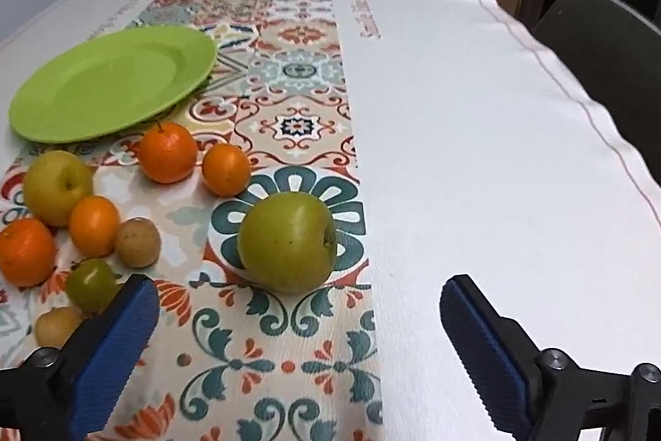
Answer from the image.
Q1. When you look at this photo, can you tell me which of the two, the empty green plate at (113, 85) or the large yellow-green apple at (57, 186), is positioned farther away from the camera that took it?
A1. The empty green plate.

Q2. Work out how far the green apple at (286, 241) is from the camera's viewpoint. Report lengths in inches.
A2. Approximately 6.6in.

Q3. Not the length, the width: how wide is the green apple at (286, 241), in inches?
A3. Approximately 1.9in.

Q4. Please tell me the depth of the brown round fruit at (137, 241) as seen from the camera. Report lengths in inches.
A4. Approximately 7.5in.

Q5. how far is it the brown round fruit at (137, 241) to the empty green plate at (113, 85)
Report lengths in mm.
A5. Approximately 221mm.

